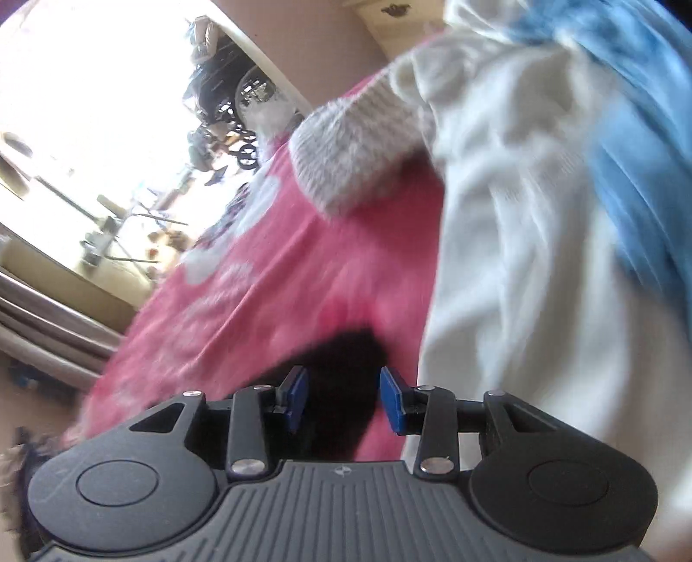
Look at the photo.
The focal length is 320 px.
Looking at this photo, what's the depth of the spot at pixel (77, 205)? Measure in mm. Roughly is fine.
1595 mm

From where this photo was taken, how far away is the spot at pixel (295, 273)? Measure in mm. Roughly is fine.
301 mm

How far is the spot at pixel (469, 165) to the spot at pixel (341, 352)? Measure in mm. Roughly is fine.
155 mm

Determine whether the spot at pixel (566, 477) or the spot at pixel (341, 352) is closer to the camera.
the spot at pixel (566, 477)

